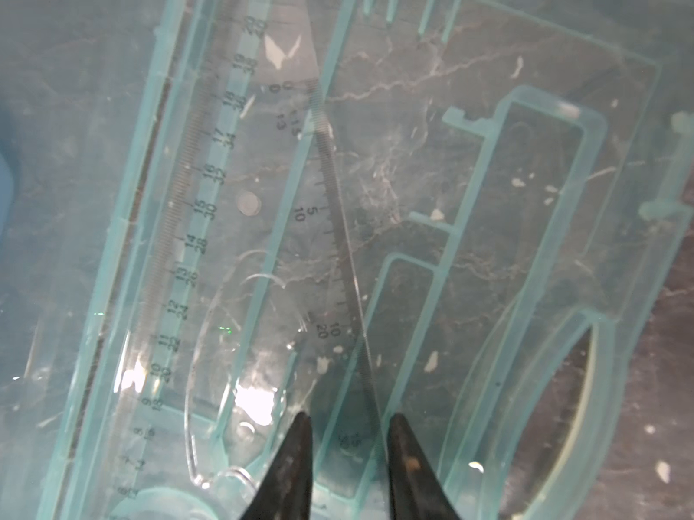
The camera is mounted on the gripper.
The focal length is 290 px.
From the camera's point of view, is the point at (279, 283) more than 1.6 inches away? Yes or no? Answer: Yes
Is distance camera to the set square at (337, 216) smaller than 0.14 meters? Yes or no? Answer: Yes
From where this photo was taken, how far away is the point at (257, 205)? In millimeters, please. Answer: 94 millimeters
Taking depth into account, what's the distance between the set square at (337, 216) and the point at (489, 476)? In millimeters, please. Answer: 96 millimeters
